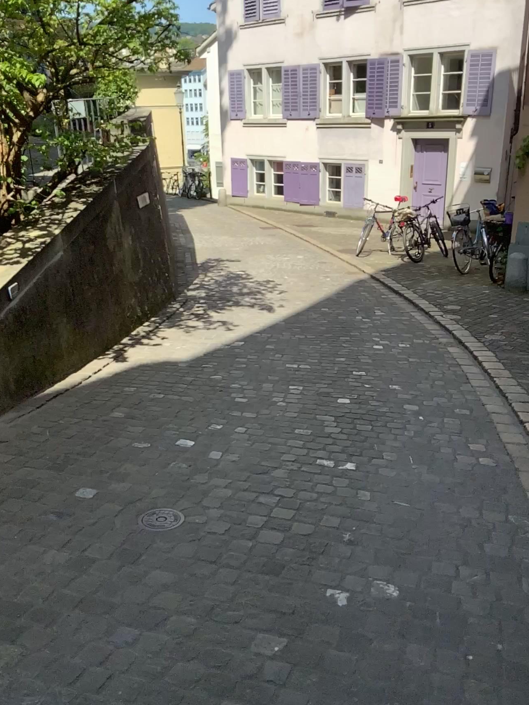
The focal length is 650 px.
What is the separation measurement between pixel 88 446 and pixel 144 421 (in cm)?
46

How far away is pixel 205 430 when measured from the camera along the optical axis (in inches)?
149

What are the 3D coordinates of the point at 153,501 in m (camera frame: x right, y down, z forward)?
(-0.49, 0.66, 2.89)

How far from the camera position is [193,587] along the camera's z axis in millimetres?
2287

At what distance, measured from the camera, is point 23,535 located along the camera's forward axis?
258cm

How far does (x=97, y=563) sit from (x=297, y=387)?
2426 mm

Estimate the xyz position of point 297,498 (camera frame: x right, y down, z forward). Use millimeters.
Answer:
(153, 667, 2994)

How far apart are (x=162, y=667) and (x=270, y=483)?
1.30 m

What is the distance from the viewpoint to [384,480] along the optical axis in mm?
3225

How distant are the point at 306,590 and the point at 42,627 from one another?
87 centimetres

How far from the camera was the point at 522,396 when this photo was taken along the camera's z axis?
458 centimetres

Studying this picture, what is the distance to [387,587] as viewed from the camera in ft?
7.64

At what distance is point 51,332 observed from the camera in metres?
4.51

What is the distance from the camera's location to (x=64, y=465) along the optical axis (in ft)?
10.6

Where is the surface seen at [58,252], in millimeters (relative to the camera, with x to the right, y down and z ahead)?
(-1439, -696, 4558)

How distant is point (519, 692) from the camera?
1850 millimetres

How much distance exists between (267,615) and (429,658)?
1.72ft

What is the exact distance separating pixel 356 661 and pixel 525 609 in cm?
67
